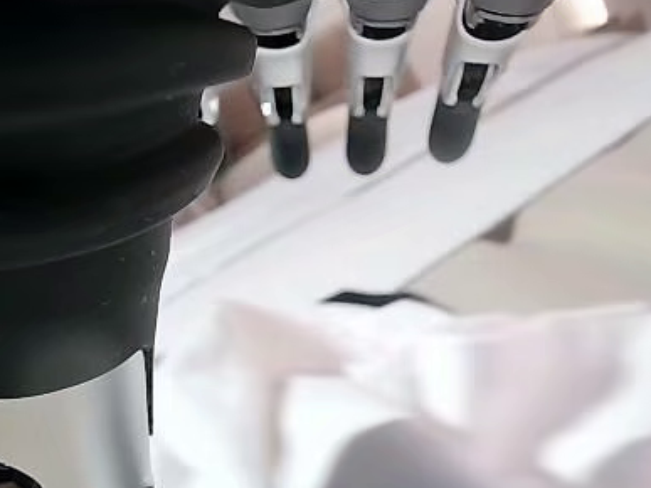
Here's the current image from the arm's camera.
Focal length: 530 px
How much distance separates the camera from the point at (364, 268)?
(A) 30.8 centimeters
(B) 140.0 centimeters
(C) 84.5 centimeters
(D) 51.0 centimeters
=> D
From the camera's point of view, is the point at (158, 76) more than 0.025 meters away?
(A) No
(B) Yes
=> B
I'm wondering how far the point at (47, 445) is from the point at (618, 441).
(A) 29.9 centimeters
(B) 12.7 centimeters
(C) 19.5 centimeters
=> C
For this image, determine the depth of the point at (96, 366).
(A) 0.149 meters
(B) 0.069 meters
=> B
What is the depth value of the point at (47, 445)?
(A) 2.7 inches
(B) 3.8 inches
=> A
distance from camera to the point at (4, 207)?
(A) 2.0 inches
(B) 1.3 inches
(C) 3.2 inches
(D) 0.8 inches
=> A
